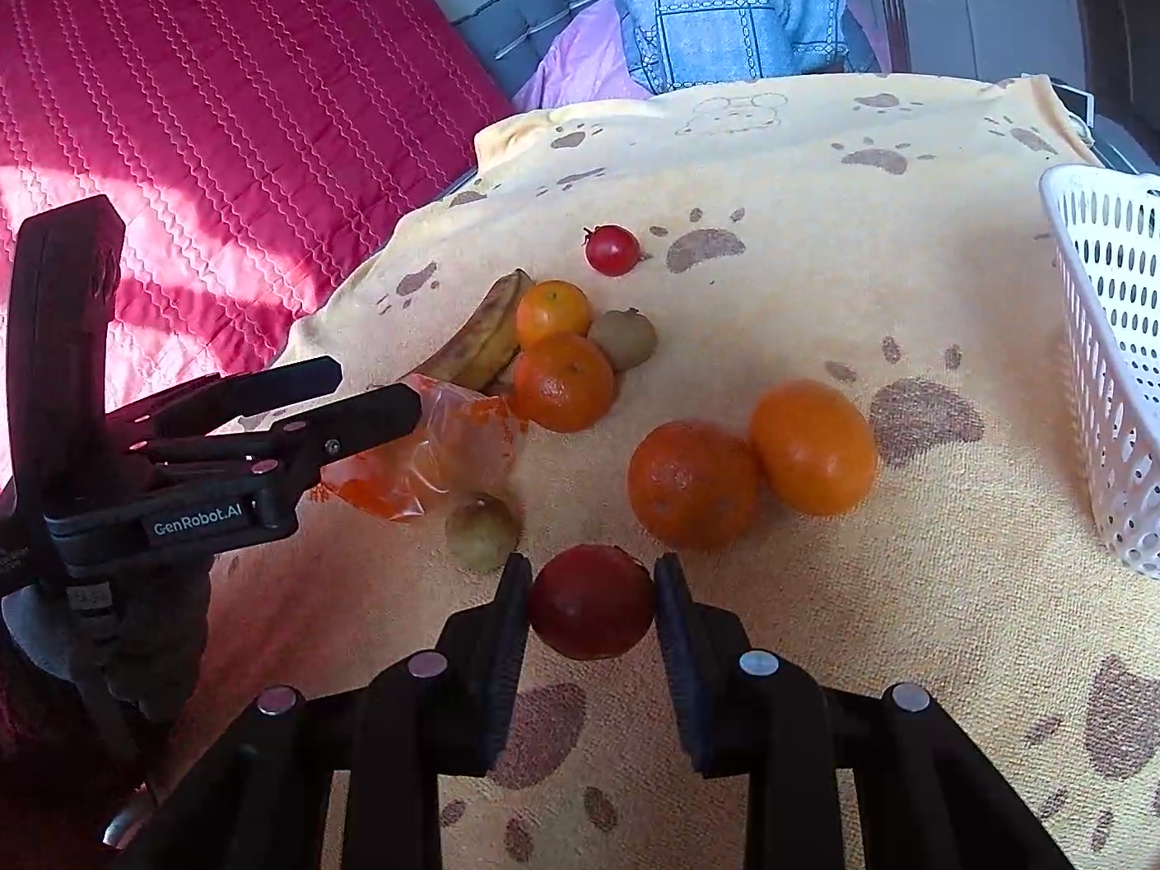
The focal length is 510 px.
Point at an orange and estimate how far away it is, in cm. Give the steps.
Pixel: (564, 384)
Edge pixels: (514, 382), (614, 382)
Span in pixels = 614 − 514 = 100 px
Actual span ≈ 3.9 cm
Depth = focal length × actual span ÷ span in pixels = 510 × 3.9 ÷ 100 = 19.9 cm
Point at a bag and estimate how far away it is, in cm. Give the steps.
Pixel: (463, 443)
Edge pixels: (377, 516), (487, 396)
Span in pixels = √((487 − 377)² + (516 − 396)²) = 163 px
Actual span ≈ 6.0 cm
Depth = focal length × actual span ÷ span in pixels = 510 × 6.0 ÷ 163 = 18.8 cm
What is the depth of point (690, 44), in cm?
52.4
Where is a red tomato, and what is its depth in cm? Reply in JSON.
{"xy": [592, 602], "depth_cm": 10.7}
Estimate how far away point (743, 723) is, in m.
0.067
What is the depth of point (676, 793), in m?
0.107
